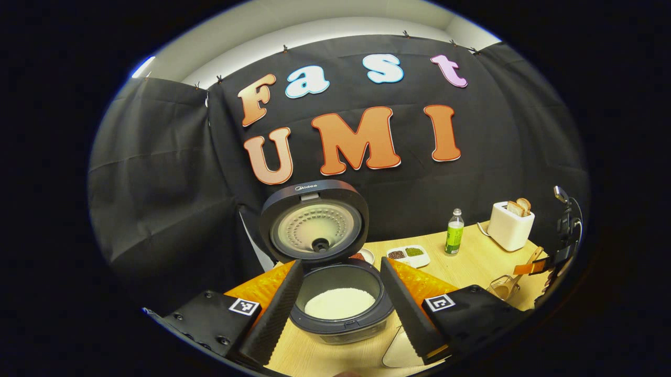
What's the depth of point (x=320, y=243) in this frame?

Roughly 37.5cm from the viewpoint.

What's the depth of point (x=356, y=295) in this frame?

Roughly 37.9cm from the viewpoint.

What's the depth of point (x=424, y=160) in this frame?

Roughly 65.8cm from the viewpoint.

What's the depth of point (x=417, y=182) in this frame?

Roughly 69.1cm from the viewpoint.

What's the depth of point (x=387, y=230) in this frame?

Roughly 78.6cm from the viewpoint.

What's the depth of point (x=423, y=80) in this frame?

Roughly 55.1cm from the viewpoint.

